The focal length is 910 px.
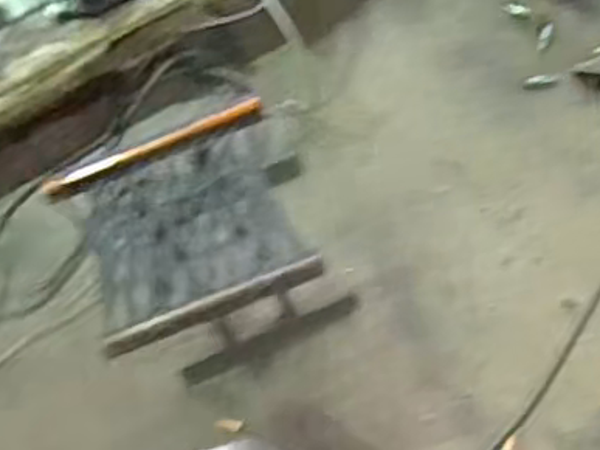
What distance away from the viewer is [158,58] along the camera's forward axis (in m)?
1.521

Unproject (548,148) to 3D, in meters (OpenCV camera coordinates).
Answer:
(0.393, -0.122, 1.404)

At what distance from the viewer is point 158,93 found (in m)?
1.534

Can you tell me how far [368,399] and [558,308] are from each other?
327mm

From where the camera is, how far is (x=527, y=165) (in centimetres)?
140.0

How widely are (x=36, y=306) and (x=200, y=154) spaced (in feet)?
1.360

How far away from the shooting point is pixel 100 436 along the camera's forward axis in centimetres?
139.3

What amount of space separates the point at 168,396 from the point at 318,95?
0.524 meters

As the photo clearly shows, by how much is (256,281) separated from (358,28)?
561 millimetres

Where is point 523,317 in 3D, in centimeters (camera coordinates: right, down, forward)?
(34.2, 14.1, 135.0)

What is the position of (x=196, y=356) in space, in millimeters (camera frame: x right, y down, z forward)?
(-154, 200, 1395)

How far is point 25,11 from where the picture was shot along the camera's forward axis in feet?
4.812

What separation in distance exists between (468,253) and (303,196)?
0.280m

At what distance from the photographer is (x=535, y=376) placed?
1.332m

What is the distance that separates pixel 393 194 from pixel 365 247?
92 mm

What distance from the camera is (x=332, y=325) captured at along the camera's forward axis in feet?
4.590

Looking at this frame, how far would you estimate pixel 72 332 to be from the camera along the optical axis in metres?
1.422

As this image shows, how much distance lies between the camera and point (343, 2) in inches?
59.17
